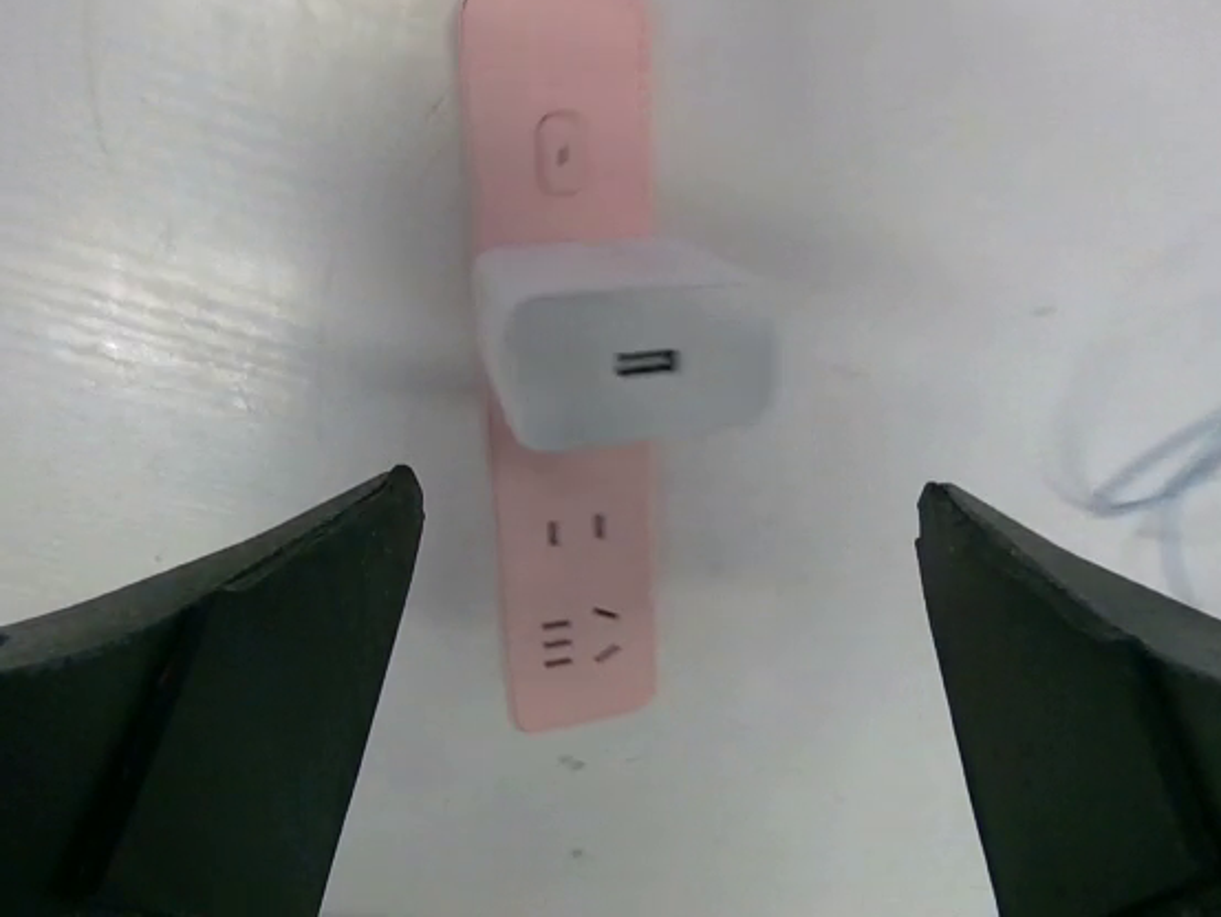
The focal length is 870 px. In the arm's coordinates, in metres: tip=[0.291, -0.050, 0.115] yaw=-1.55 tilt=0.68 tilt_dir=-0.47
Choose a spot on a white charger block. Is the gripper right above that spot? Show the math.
White charger block: pixel (613, 342)
Going straight down, the gripper lands at: (628, 447)
Gap right in the image ≈ -0.003 m
Gap up in the image ≈ 0.021 m
Image right, in the arm's axes = (cos(yaw), sin(yaw)) = (cos(-1.55), sin(-1.55)) = (0.021, -1.000)
Image up, in the arm's axes = (-sin(yaw), cos(yaw)) = (1.000, 0.021)
Move = gap right × image right + gap up × image up = -0.003 × (0.021, -1.000) + 0.021 × (1.000, 0.021) = (0.021, 0.003) m
Target = tip + move = (0.291, -0.050) + (0.021, 0.003) = (0.312, -0.047) m
Length of the move = √(0.021² + 0.003²) = 0.021 m
Lined up (within 0.02 m)? 0.021 ≥ 0.02, so no
